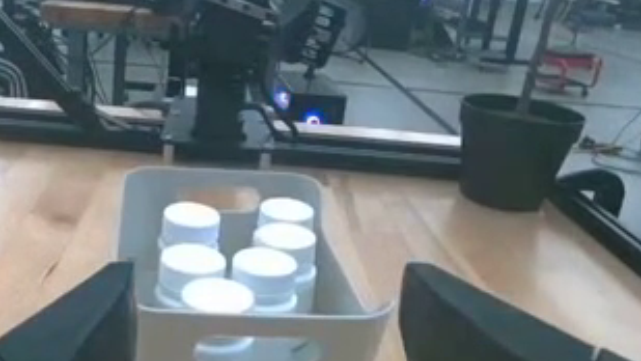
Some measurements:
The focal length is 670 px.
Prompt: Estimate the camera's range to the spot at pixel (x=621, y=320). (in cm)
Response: 53.7 centimeters

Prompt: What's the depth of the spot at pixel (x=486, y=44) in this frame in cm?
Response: 501.0 centimeters

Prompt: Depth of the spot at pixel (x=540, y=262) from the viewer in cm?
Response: 61.5 centimeters

